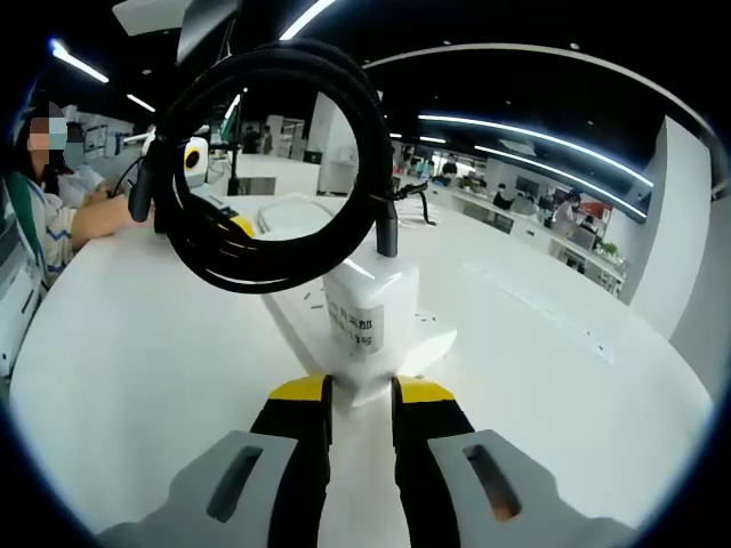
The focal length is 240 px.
point (388, 156) distance from lens: 7.0 centimetres
depth gap point (283, 218) vs point (383, 227): 30.8 centimetres
point (369, 332) depth: 10.0 centimetres
range to point (354, 276): 9.7 centimetres
